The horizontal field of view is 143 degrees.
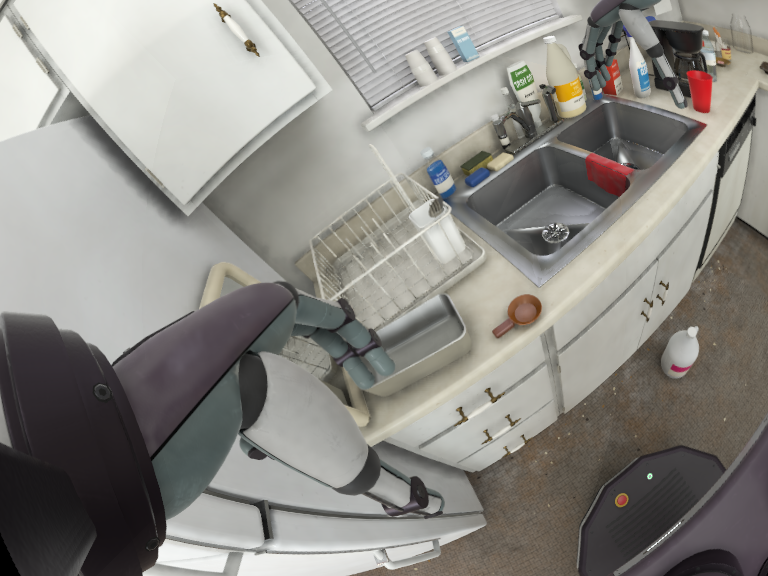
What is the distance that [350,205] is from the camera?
926 mm

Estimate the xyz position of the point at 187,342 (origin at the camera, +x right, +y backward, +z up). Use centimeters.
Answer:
(-4.8, -6.5, -1.3)

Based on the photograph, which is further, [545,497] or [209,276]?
[545,497]

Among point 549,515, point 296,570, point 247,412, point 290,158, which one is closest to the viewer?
point 247,412

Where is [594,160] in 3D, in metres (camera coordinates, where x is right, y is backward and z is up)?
(0.572, -0.653, 0.346)

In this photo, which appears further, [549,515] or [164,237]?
[549,515]

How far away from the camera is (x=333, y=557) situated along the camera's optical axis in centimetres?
41.0

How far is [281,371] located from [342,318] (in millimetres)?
92

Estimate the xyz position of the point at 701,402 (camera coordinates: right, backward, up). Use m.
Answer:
(1.325, -0.729, -0.478)

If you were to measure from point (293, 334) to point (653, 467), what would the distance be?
45.61 inches

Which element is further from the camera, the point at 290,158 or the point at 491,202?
the point at 491,202

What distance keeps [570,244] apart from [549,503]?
1.06m

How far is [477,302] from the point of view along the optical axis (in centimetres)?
62.1

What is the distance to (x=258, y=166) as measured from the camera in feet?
2.52

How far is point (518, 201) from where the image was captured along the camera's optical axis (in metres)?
0.92

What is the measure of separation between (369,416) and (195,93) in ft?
2.23

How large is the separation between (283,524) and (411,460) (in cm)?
56.7

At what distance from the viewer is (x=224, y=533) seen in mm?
226

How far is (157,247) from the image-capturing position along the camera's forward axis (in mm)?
425

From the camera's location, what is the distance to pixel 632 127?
752mm

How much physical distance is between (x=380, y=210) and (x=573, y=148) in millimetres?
634

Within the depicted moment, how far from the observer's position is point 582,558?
554mm

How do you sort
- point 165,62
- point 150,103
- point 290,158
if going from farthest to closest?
point 290,158 → point 150,103 → point 165,62
